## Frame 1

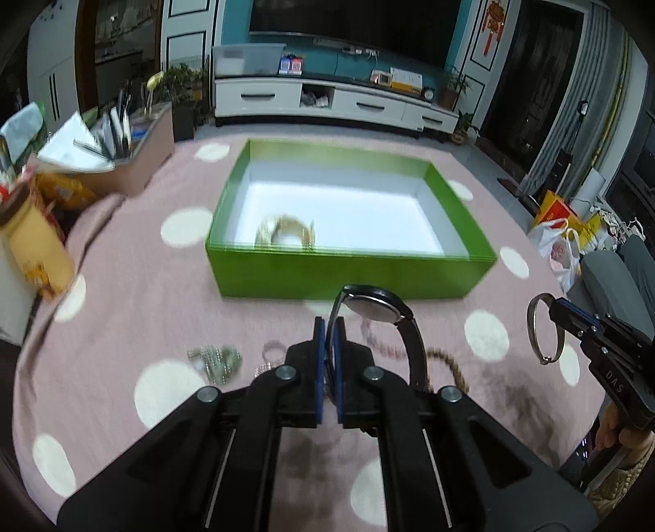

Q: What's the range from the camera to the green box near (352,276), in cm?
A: 21.3
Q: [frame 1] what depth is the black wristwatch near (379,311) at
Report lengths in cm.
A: 12.4
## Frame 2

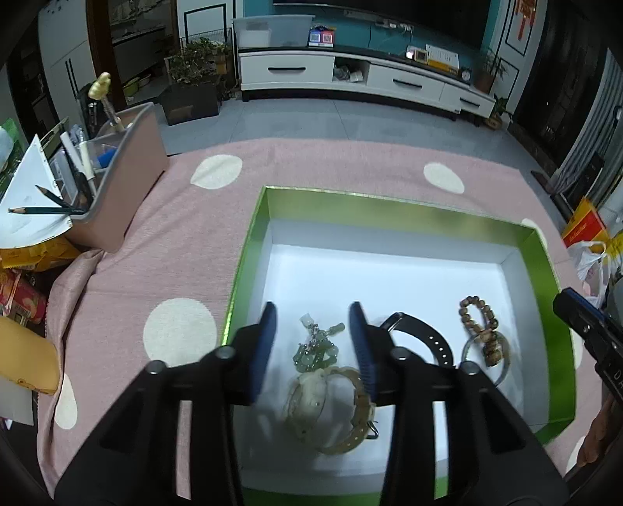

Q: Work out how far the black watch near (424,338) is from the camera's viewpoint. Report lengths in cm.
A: 17.2
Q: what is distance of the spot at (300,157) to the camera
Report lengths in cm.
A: 30.2
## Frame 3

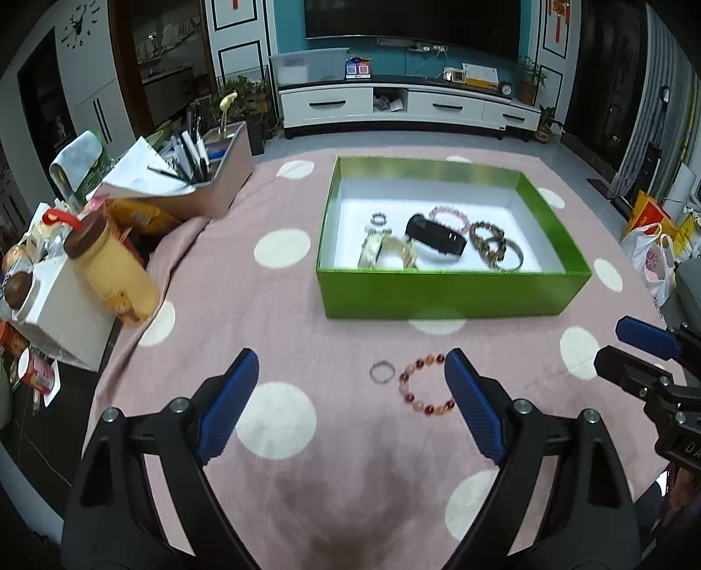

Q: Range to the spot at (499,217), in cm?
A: 35.8
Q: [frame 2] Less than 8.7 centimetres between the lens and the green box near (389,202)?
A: no
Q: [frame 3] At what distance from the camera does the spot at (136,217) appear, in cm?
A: 27.8
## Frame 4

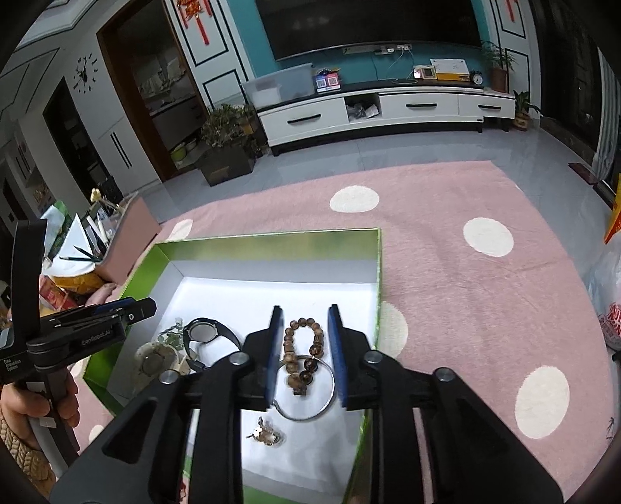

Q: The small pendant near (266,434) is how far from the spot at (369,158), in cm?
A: 145.7
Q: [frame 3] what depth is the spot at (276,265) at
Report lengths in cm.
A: 30.9
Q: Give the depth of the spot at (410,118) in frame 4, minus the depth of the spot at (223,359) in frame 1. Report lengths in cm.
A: 118.6
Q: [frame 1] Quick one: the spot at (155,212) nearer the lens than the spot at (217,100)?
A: yes
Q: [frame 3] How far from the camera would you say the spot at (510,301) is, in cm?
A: 22.7
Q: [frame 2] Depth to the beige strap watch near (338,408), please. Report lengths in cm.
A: 14.6
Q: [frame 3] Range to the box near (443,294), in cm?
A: 22.0
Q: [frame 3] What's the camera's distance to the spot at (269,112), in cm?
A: 157.7
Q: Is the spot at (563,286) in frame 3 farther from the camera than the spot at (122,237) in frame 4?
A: no
